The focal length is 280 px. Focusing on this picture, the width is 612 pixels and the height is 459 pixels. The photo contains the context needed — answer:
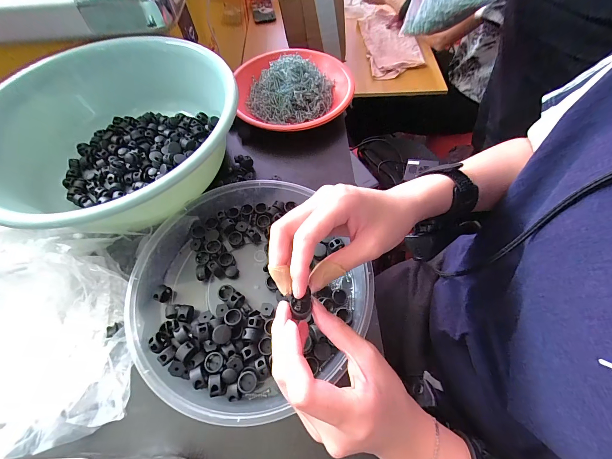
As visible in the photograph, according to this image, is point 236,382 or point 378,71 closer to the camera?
point 236,382

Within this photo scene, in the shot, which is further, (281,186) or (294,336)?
(281,186)

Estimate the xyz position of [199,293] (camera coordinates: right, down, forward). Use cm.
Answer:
(-12.0, 7.3, 31.3)

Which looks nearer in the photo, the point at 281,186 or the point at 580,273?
the point at 580,273

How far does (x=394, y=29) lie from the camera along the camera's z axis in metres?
0.98

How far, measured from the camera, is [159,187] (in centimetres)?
26.0

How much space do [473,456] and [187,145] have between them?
0.44 metres

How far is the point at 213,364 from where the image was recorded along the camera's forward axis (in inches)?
9.97

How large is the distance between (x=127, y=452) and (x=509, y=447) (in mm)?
361

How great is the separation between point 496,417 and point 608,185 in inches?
10.14

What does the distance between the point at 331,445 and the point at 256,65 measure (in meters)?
0.51

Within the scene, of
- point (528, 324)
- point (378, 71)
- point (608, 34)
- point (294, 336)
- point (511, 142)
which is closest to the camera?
point (294, 336)

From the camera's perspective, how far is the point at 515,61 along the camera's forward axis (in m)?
0.45

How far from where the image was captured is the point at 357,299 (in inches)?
11.40

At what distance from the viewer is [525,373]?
0.772ft

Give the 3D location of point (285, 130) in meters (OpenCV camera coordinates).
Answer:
(-0.029, -0.139, 0.391)

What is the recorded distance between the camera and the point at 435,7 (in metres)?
0.47

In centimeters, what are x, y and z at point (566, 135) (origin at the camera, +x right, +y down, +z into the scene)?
(22.2, -8.0, 23.6)

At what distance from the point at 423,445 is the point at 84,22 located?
617mm

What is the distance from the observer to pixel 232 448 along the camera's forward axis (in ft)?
0.79

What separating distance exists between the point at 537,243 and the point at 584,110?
0.11 m

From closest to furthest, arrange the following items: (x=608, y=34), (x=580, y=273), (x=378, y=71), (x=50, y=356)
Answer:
(x=580, y=273)
(x=50, y=356)
(x=608, y=34)
(x=378, y=71)

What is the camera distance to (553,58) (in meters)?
0.41
